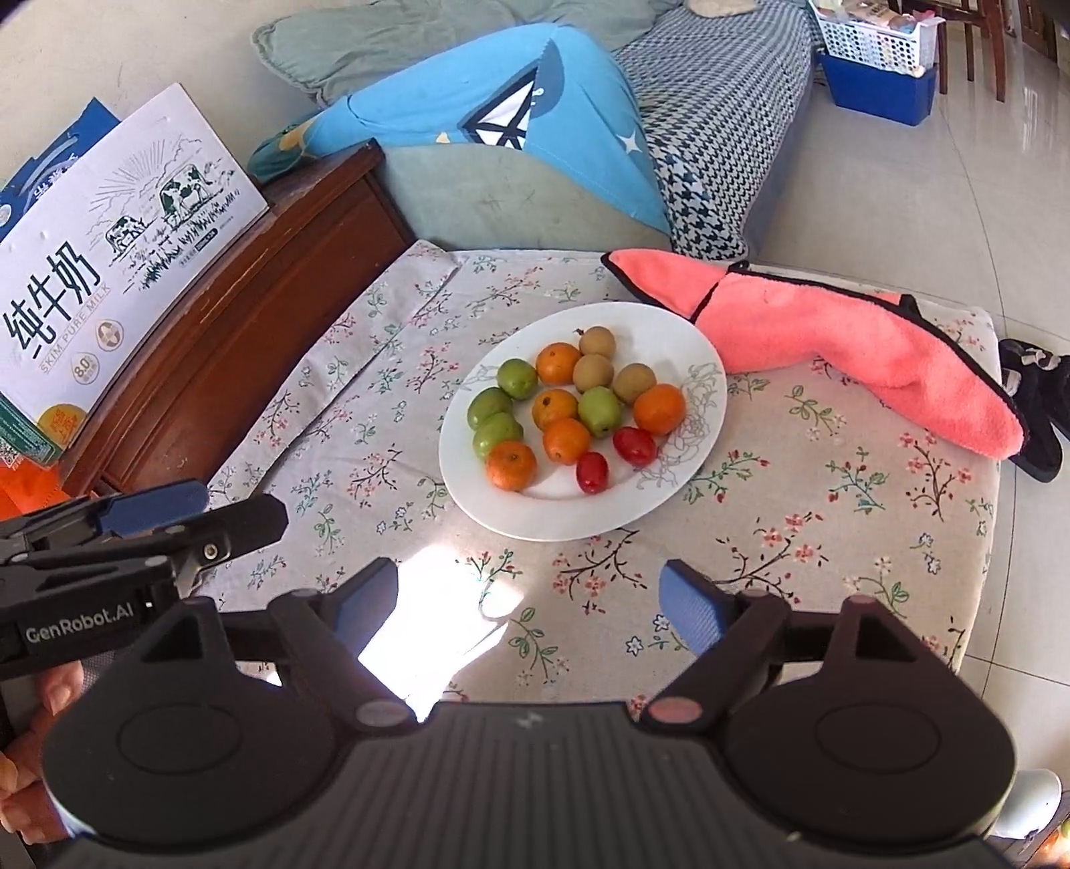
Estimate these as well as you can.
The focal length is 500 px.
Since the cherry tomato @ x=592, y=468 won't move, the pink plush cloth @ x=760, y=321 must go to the left in the image to meet it.
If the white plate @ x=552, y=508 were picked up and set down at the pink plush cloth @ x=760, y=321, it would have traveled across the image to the right.
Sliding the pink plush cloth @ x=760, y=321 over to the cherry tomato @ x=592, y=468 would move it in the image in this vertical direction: down.
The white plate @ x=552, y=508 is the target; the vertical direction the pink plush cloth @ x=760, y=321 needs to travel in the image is down.
